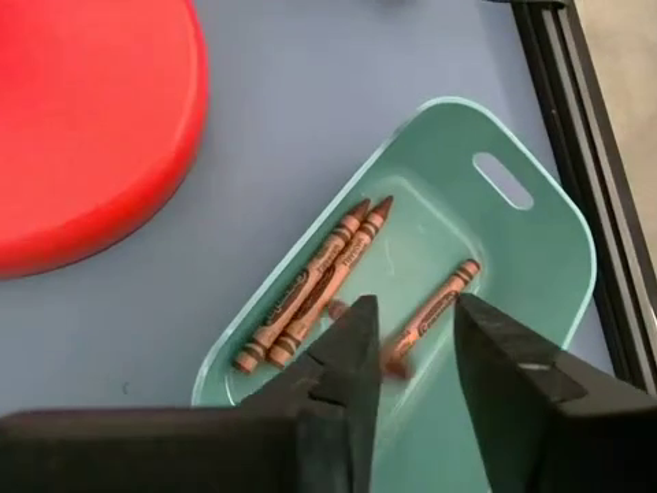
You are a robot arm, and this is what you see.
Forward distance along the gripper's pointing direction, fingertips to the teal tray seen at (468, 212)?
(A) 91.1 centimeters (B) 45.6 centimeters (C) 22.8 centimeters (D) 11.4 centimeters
(D) 11.4 centimeters

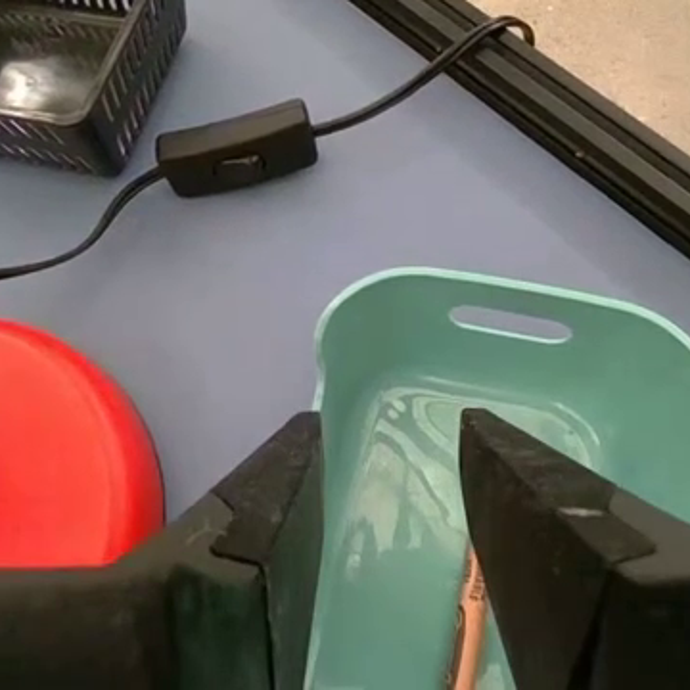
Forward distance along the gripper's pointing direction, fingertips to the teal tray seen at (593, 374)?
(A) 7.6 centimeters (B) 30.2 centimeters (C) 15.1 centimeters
(A) 7.6 centimeters

